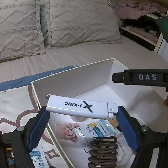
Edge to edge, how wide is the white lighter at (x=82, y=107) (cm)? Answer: About 1.8 cm.
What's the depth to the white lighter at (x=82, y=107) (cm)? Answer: About 10.2 cm.
